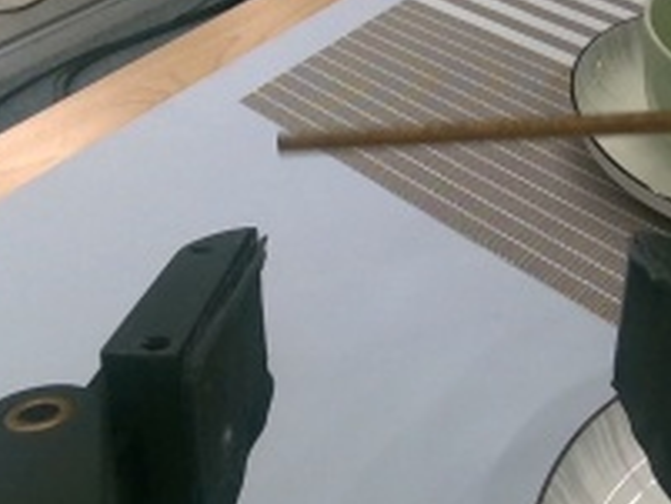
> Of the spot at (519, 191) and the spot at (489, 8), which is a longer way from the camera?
It would be the spot at (489, 8).
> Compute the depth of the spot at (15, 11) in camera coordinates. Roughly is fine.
Maybe 186 cm.
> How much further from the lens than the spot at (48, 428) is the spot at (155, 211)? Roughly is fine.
That's about 30 cm.
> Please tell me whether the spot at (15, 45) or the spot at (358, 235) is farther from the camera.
The spot at (15, 45) is more distant.
